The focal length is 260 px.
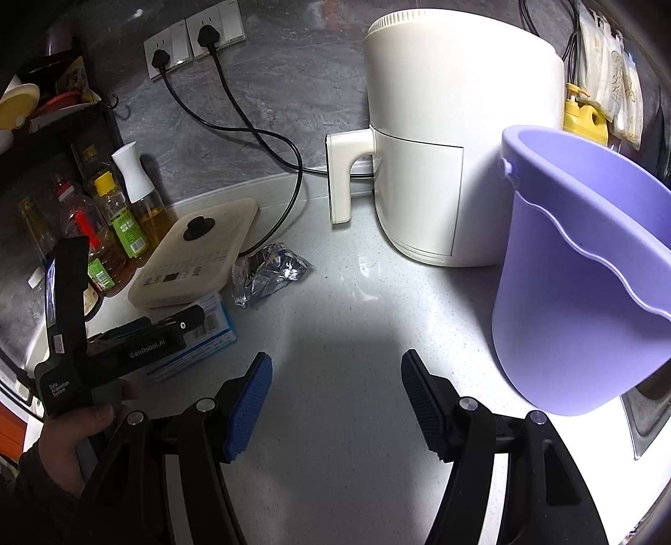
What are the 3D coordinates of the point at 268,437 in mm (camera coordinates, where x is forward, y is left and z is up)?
(165, 50, -112)

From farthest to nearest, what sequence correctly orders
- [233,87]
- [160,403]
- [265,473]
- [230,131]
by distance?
[230,131], [233,87], [160,403], [265,473]

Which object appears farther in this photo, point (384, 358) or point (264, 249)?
point (264, 249)

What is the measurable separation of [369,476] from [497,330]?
0.475ft

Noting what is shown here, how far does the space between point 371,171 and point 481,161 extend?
0.252 m

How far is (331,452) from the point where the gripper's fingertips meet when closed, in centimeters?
8.2

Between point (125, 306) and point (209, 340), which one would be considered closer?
point (209, 340)

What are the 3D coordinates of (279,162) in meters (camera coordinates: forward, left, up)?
(0.385, 0.093, 0.207)

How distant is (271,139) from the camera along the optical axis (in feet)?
1.169

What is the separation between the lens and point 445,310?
22.5 centimetres

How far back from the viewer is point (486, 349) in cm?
18.9

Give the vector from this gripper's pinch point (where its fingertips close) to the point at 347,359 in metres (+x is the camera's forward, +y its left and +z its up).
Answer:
(0.077, -0.009, -0.023)

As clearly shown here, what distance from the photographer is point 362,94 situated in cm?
30.9

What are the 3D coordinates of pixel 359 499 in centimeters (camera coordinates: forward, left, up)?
(12.6, -1.6, -13.9)

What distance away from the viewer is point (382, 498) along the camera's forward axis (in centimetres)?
12.4

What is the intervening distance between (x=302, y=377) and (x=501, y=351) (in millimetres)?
160

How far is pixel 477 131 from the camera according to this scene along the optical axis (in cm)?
14.8

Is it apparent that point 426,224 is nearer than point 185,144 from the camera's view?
Yes

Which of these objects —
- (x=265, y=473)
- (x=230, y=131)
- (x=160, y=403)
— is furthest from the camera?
(x=230, y=131)

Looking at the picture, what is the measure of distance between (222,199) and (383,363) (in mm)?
386

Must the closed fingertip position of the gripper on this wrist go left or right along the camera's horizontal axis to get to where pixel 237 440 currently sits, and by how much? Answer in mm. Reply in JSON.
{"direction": "left", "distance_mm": 33}

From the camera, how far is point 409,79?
14.2 cm

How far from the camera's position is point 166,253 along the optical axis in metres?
0.329

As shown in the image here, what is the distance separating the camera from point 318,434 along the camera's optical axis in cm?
16.4

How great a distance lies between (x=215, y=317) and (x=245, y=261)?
0.074m

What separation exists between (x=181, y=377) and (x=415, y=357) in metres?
0.219

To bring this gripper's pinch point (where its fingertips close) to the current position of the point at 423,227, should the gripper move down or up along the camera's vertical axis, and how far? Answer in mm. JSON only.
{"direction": "up", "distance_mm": 94}
